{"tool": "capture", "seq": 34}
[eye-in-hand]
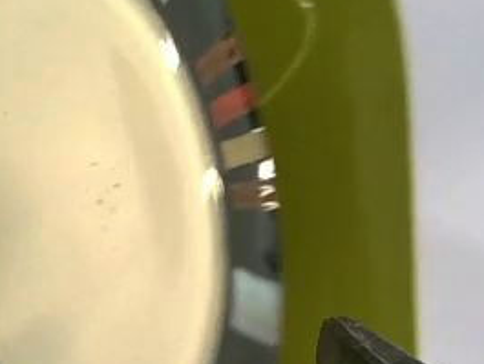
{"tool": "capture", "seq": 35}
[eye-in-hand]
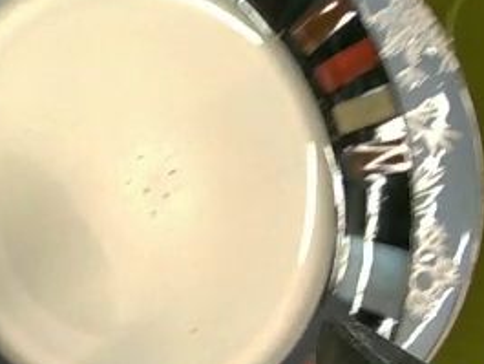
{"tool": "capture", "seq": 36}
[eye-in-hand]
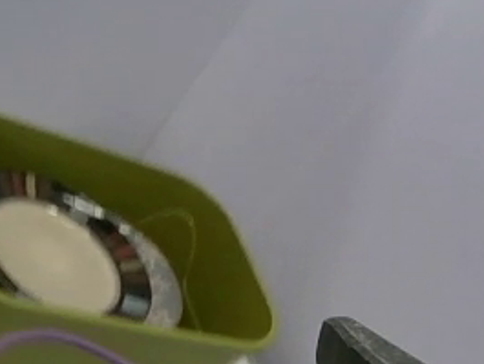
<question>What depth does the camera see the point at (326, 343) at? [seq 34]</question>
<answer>I'd say 15 cm.</answer>
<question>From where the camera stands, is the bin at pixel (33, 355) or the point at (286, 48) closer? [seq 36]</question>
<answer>The bin at pixel (33, 355), it seems.</answer>
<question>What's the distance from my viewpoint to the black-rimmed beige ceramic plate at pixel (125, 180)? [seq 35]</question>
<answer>It's about 24 cm away.</answer>
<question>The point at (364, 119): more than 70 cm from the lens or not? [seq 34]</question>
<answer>No</answer>
